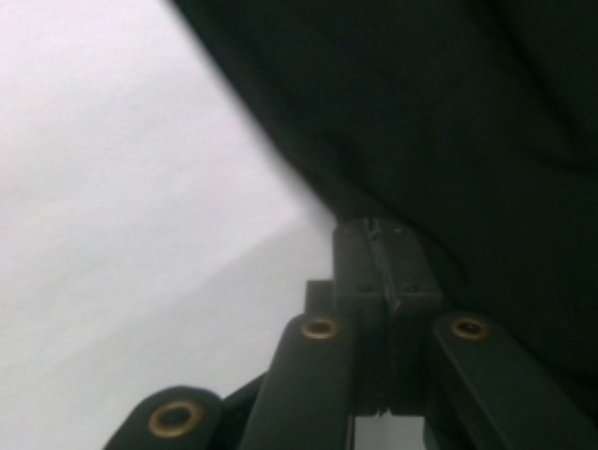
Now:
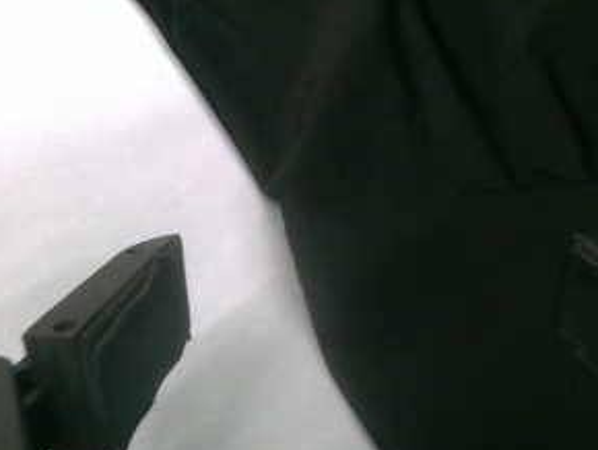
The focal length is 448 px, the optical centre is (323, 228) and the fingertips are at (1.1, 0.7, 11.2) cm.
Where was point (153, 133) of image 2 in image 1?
[143, 94]
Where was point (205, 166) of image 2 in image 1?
[205, 133]
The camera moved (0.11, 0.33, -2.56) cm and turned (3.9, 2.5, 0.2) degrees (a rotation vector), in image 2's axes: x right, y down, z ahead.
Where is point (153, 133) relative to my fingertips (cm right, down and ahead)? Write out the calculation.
Same point in image 1: (143, 94)
Lens distortion: small
Without the rotation = (143, 94) rotated by (-3.9, -2.5, -0.2) degrees = (123, 125)
Parallax in x = 123 - 153 = -30 px
Pixels from centre = 123 - 323 = -200 px
Depth = (focal length * move right - pixels from centre * move ahead) / parallax = (448 * 0.11 - (-200) * (-2.56)) / (-30) = (49.28 - 512) / (-30) = -462.72 / (-30) = 15.4 cm
Right of the camera = (x - centre x) * depth / focal length = (153 - 323) * 15.4 / 448 = -5.8 cm
Down from the camera = (y - centre y) * depth / focal length = (133 - 228) * 15.4 / 448 = -3.3 cm
From the fingertips = (right, down, depth) - fingertips = (-5.8, -3.3, 15.4) - (1.1, 0.7, 11.2) = (-6.9, -4.0, 4.2) cm
If I closed now, would that point be between the fingertips? no
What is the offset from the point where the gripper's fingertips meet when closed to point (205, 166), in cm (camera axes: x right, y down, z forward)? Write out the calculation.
Same point in image 1: (205, 133)
Lens distortion: small
Without the rotation = (205, 133) rotated by (-3.9, -2.5, -0.2) degrees = (185, 164)
Parallax in x = 185 - 205 = -20 px
Pixels from centre = 185 - 323 = -138 px
Depth = (focal length * move right - pixels from centre * move ahead) / parallax = (448 * 0.11 - (-138) * (-2.56)) / (-20) = (49.28 - 353.28) / (-20) = -304 / (-20) = 15.2 cm
Right of the camera = (x - centre x) * depth / focal length = (205 - 323) * 15.2 / 448 = -4.0 cm
Down from the camera = (y - centre y) * depth / focal length = (166 - 228) * 15.2 / 448 = -2.1 cm
From the fingertips = (right, down, depth) - fingertips = (-4.0, -2.1, 15.2) - (1.1, 0.7, 11.2) = (-5.1, -2.8, 4.0) cm
If I closed now, would that point be between the fingertips? no
